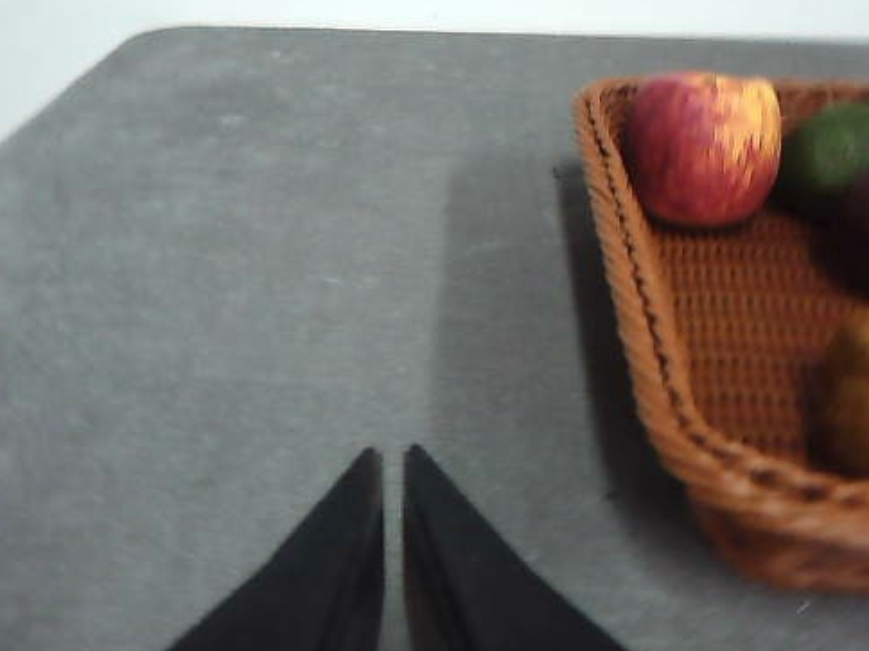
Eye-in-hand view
Were the photo reflected across its vertical midline, where would the apple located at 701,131 end up, left or right?
left
Does a tool sliding straight from the apple to the green fruit located at 853,138 move toward the image's left edge?
no
